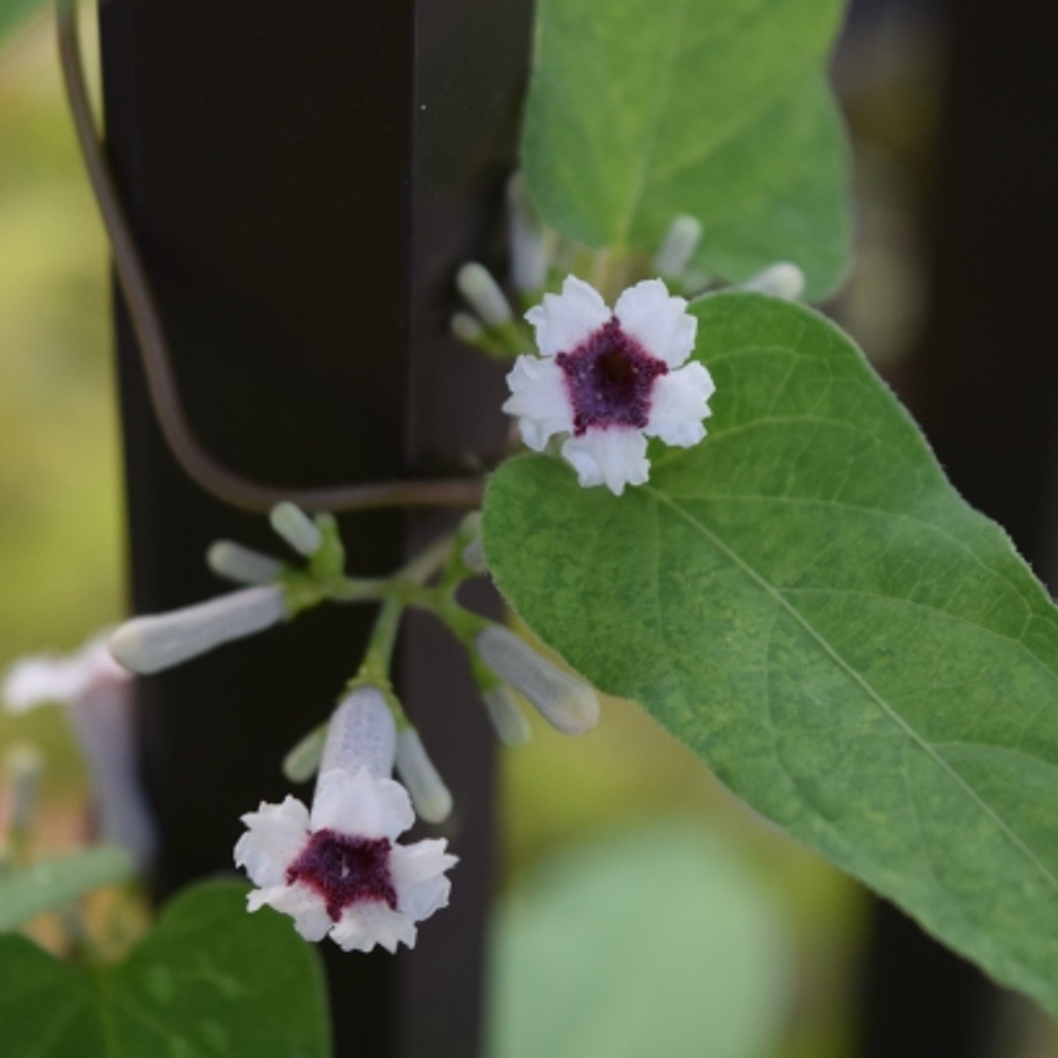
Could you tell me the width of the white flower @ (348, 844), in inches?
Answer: Around 0.4 inches.
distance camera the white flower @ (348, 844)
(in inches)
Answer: Around 4.9 inches.
